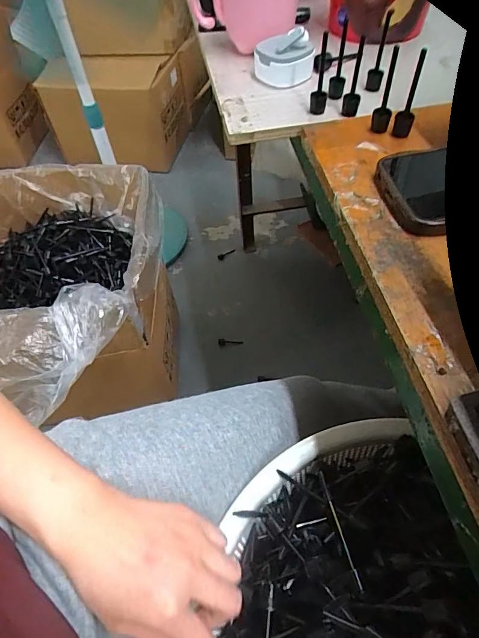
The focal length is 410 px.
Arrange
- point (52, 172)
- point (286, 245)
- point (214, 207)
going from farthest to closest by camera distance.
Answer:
1. point (214, 207)
2. point (286, 245)
3. point (52, 172)

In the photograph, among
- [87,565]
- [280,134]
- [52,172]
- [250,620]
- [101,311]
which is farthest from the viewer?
[52,172]

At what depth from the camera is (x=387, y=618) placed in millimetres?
271

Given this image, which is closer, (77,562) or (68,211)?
(77,562)

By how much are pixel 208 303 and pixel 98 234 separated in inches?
16.80

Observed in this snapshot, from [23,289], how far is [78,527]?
24.89 inches

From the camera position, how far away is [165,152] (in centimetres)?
146.6

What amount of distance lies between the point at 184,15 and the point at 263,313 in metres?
0.960

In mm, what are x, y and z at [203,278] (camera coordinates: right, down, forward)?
(-109, -122, 1237)

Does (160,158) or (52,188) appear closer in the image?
(52,188)

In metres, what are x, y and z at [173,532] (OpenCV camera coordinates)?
(-0.044, 0.141, 0.271)

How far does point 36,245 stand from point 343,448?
68.8 centimetres

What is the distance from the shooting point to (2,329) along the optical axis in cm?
57.7

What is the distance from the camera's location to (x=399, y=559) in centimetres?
29.0

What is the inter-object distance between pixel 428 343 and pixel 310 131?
8.83 inches

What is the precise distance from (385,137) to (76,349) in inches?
17.74

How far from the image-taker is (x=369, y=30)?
1.500 feet

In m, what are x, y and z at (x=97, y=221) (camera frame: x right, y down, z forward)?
(-0.291, -0.199, 0.843)

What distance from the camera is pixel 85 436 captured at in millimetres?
344

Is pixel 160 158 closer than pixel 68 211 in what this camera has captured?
No

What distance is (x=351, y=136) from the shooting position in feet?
1.139

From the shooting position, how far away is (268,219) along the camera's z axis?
4.329 feet

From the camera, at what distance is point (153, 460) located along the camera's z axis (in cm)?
33.5
